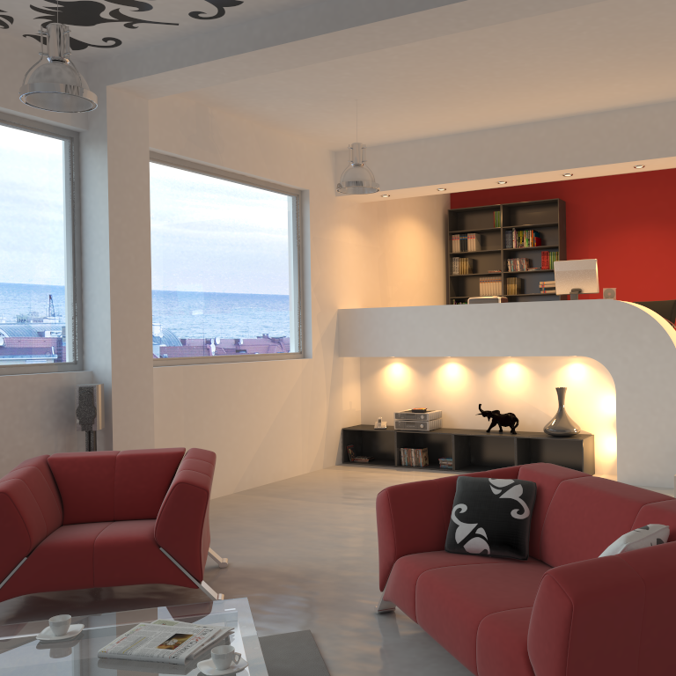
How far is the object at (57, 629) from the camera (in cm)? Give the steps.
Endpoints: (37, 634), (82, 630)
True size ≈ 17.6 cm
Size in the image = √((82 − 37)² + (634 − 630)²) = 45 px
Focal length ≈ 780 px
Depth = focal length × true size / size in the image = 780 × 17.6 / 45 = 305.1 cm
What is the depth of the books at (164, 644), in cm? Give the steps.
Endpoints: (97, 656), (231, 629)
True size ≈ 50.2 cm
Size in the image = √((231 − 97)² + (656 − 629)²) = 137 px
Depth = focal length × true size / size in the image = 780 × 50.2 / 137 = 285.8 cm
